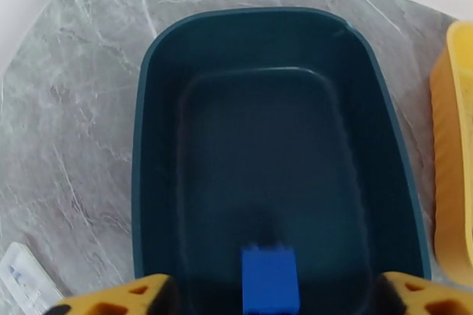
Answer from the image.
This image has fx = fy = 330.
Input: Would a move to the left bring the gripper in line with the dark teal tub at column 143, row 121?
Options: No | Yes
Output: Yes
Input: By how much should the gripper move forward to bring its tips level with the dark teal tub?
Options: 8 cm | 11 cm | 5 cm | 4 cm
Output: 11 cm
